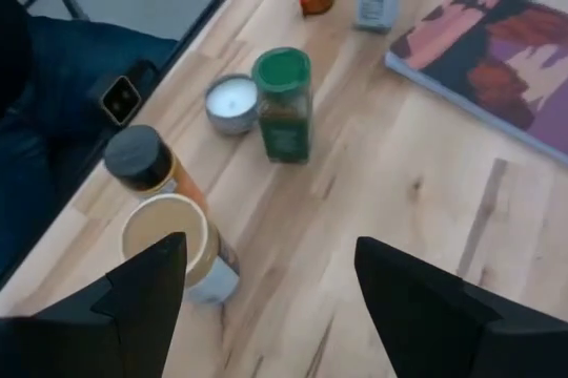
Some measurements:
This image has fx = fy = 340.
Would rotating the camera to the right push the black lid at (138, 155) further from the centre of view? yes
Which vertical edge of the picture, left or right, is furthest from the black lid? right
